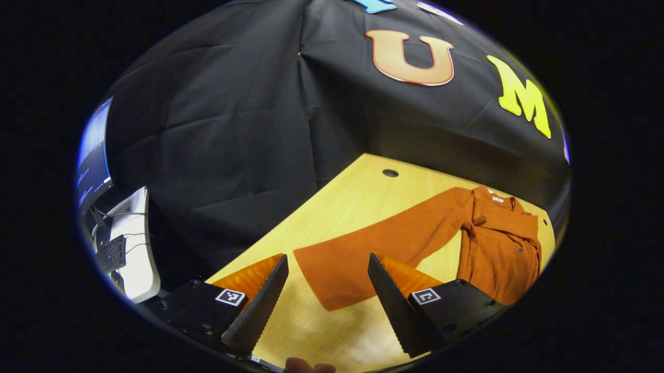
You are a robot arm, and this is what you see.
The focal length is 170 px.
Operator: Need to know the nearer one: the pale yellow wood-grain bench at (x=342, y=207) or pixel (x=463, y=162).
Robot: The pale yellow wood-grain bench at (x=342, y=207).
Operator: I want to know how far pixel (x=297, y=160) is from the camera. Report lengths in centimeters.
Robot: 60.4 centimeters.
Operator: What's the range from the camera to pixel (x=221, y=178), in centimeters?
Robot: 47.7 centimeters.
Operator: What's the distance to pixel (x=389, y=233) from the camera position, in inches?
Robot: 10.3 inches.
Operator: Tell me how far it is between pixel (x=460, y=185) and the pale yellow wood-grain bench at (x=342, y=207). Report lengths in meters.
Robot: 0.404 meters.
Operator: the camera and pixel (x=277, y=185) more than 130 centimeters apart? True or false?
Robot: False.
